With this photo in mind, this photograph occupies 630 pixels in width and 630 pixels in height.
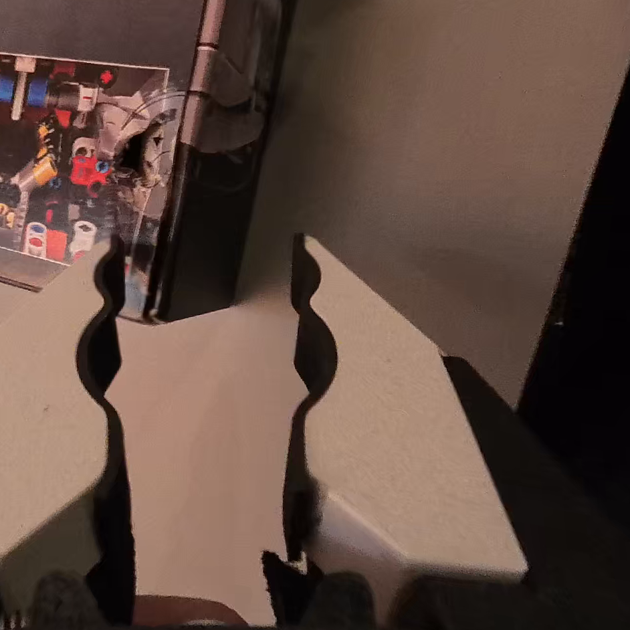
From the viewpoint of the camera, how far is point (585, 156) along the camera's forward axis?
7.44 inches

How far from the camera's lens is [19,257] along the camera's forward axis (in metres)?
0.15

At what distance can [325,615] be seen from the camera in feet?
0.19

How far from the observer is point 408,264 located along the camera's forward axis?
201 millimetres

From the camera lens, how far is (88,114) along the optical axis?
146 millimetres

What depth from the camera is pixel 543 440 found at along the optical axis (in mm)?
258

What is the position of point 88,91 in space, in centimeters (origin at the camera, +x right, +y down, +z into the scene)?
(-6.8, -6.6, 14.6)

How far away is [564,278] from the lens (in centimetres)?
28.7

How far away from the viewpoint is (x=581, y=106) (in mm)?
188

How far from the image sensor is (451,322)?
200mm
